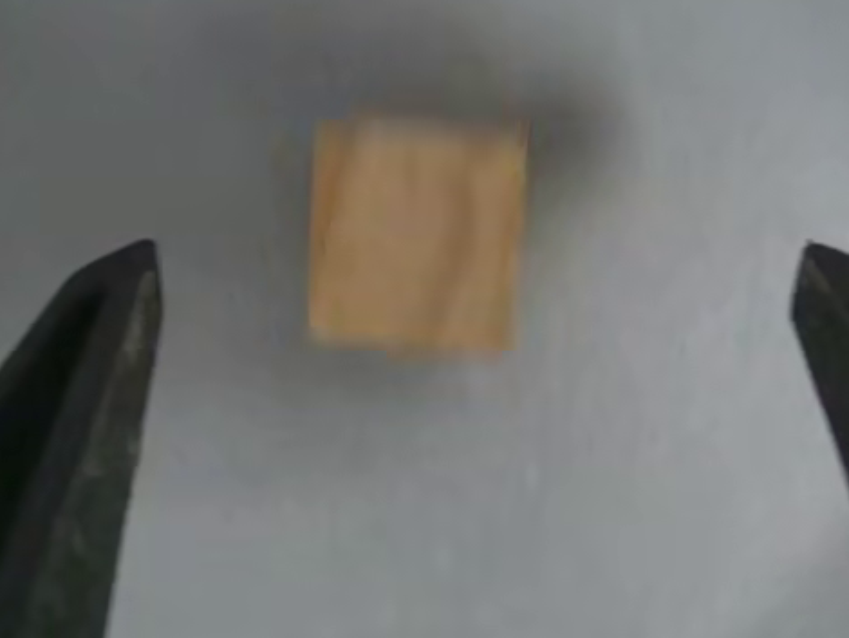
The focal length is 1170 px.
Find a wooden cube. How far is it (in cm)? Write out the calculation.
Location: (419, 235)
Edges: (410, 354), (421, 119)
Apparent span = sqrt((421 - 410)^2 + (354 - 119)^2) = 235 px
Actual span: about 3.2 cm
Depth = focal length * actual span / apparent span = 1170 * 3.2 / 235 = 15.9 cm
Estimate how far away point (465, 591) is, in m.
0.20
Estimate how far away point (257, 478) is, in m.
0.20
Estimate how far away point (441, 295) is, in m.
0.16
